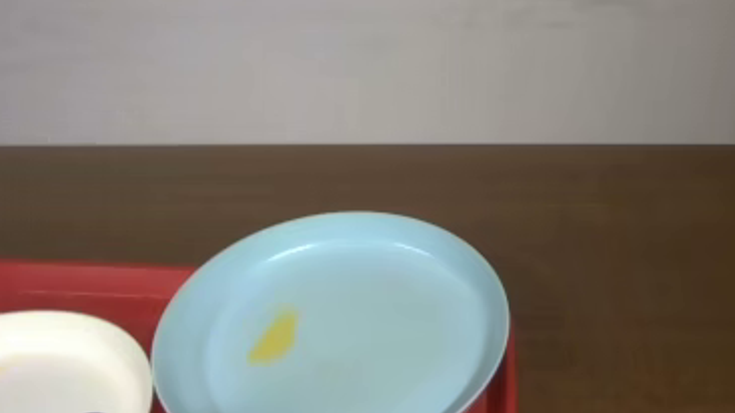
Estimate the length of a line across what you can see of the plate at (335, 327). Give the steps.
Real span: about 18.5 cm
Edge pixels: (155, 342), (505, 342)
Span in pixels = 505 - 155 = 350 px
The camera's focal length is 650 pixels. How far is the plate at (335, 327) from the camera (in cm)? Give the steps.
Depth = focal length * real span / span in pixels = 650 * 18.5 / 350 = 34.4 cm
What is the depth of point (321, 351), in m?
0.356
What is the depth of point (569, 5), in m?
0.581
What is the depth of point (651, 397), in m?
0.337
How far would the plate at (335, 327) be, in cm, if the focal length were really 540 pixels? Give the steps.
Depth = focal length * real span / span in pixels = 540 * 18.5 / 350 = 28.5 cm
